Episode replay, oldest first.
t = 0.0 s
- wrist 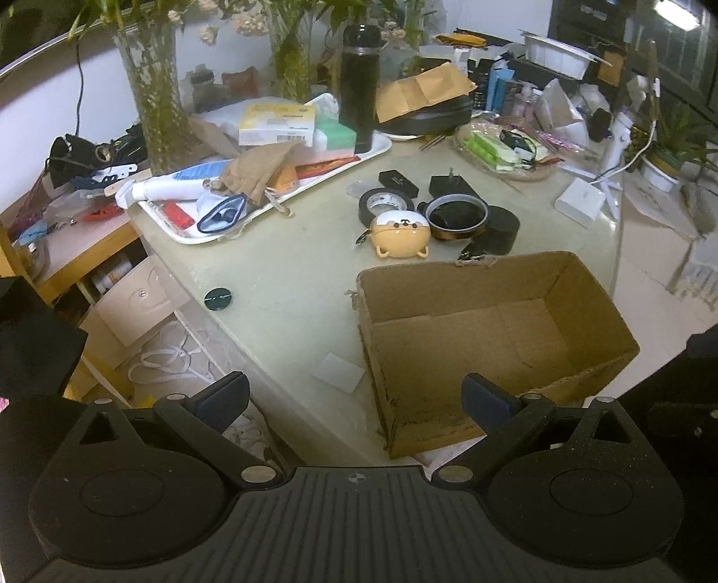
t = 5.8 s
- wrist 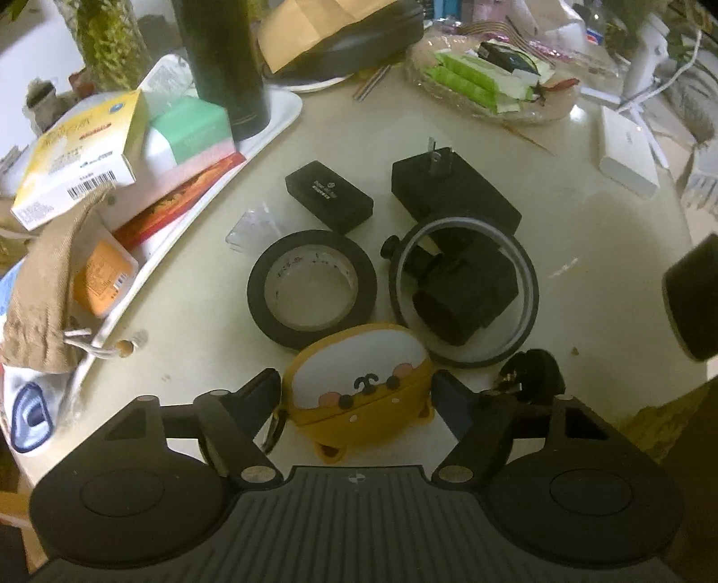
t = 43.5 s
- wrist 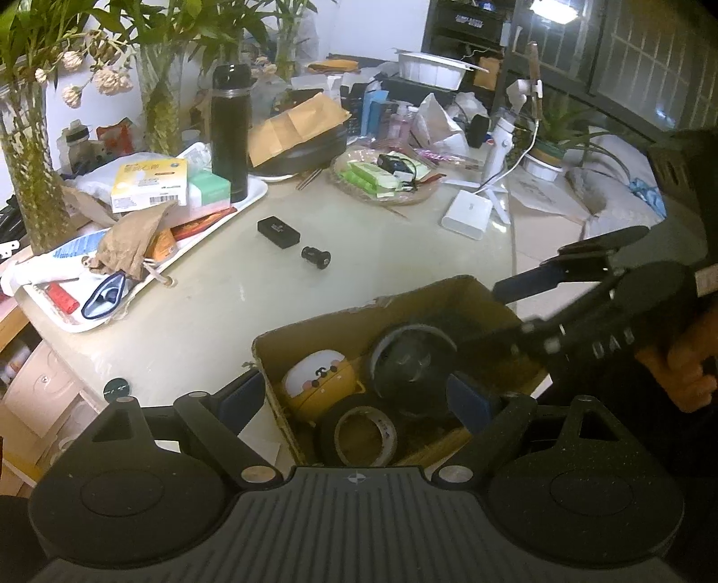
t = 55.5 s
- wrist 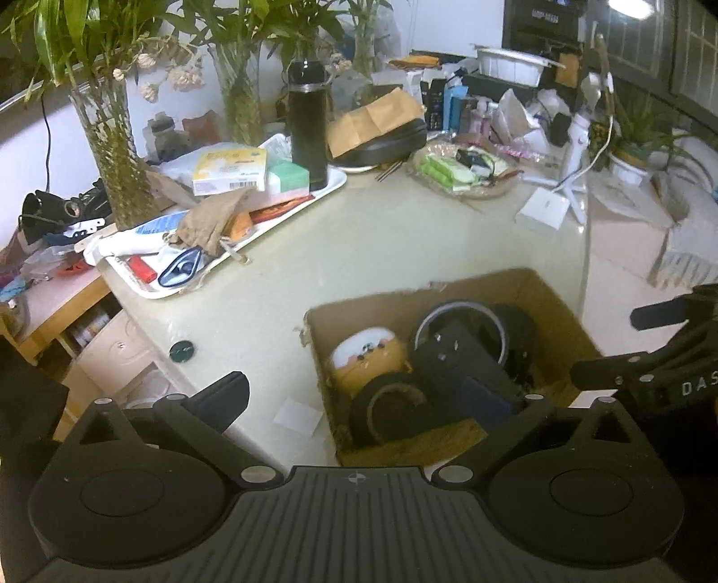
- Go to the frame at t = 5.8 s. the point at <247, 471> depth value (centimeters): 6.1
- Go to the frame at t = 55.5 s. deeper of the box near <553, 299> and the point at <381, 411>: box near <553, 299>
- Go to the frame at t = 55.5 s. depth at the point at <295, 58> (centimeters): 63.2
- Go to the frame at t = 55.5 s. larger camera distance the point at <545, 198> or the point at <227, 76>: point at <545, 198>
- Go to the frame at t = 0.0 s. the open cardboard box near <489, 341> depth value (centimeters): 31.0
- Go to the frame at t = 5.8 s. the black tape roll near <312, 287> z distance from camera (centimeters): 21.1
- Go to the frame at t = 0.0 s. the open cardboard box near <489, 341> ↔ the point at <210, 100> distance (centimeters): 78.4
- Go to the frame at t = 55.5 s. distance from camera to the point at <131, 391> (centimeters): 74.5
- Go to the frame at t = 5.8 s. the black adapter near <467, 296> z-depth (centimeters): 15.9
